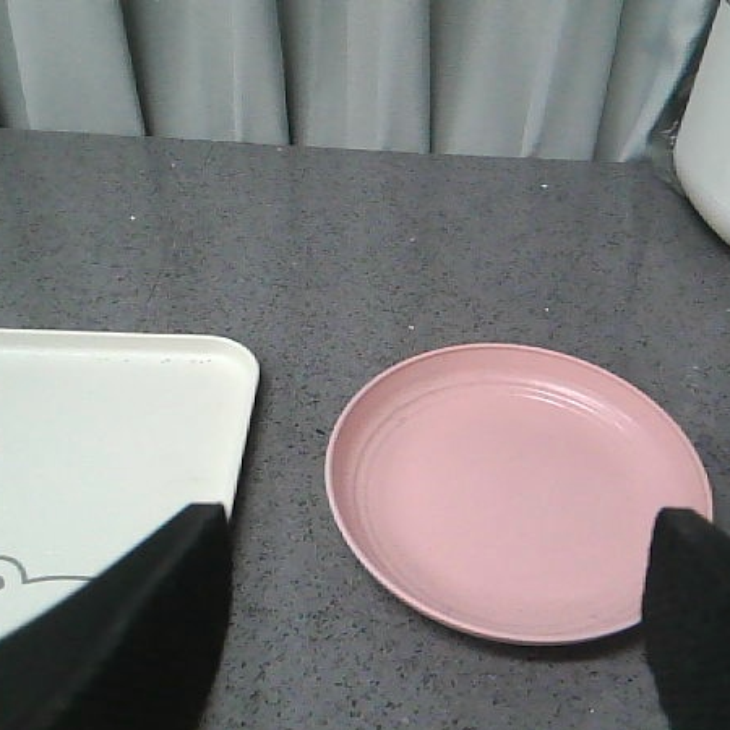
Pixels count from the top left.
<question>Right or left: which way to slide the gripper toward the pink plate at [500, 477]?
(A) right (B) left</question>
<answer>A</answer>
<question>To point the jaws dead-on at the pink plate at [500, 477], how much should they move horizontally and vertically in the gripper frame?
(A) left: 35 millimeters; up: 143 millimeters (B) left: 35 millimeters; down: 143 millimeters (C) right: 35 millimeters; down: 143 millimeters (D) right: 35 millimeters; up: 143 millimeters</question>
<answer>C</answer>
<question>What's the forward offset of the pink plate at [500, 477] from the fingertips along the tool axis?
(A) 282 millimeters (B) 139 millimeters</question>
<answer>A</answer>
